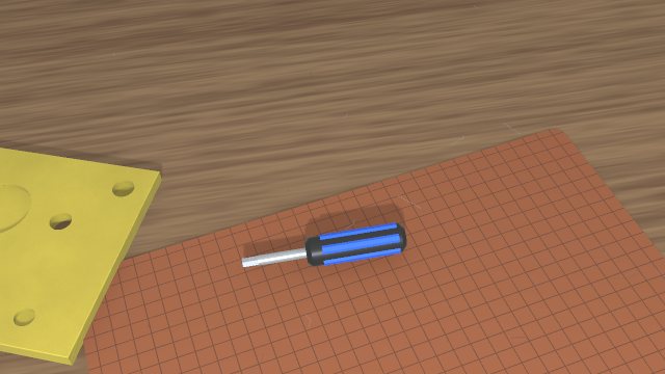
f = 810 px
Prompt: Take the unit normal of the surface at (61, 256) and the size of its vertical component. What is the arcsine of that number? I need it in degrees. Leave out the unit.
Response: 90

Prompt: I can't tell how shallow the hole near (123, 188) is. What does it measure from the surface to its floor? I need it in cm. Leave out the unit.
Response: 0.8

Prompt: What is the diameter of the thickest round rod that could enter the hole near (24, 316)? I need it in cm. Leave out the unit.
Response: 1.3

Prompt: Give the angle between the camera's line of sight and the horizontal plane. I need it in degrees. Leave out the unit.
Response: 49

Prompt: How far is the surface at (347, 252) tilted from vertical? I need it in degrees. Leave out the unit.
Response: 23

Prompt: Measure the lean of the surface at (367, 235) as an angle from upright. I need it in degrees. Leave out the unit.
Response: 83

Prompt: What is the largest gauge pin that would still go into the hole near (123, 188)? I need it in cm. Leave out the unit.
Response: 1.5

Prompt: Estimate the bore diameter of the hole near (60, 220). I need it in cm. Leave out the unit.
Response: 1.5

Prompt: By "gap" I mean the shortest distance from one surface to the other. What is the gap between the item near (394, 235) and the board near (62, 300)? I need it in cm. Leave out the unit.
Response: 8.1

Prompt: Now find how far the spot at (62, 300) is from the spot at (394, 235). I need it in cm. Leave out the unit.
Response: 21.0

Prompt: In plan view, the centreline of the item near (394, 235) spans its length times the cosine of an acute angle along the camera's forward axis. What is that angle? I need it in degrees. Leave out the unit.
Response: 83

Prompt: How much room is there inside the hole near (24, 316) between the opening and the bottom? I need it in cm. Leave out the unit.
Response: 0.3

